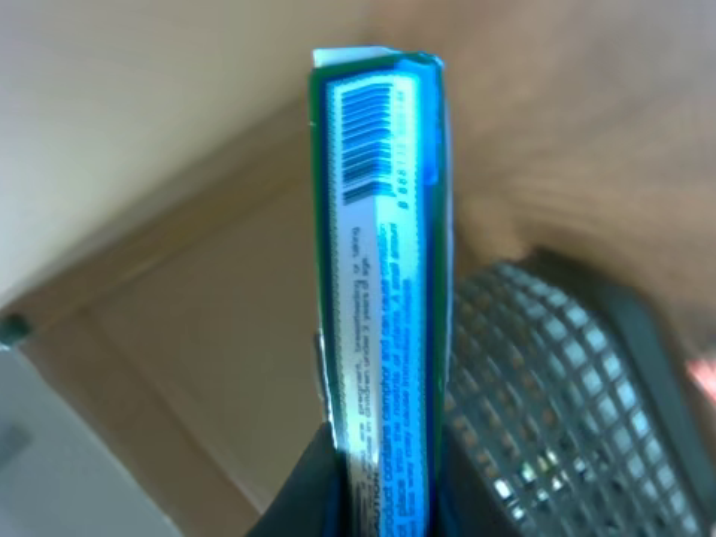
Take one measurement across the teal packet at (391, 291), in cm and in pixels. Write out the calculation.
Real span ≈ 1.9 cm
Opposite edges: (320, 295), (451, 288)
Span in the image = √((451 - 320)² + (295 - 288)²) = 131 px
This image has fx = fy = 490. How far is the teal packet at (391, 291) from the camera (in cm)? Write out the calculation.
Depth = focal length × real span / span in the image = 490 × 1.9 / 131 = 7.1 cm
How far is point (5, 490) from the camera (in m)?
2.257
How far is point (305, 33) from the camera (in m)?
0.609
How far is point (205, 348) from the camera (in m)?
0.887
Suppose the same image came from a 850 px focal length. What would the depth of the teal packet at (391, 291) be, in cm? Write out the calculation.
Depth = focal length × real span / span in the image = 850 × 1.9 / 131 = 12.3 cm
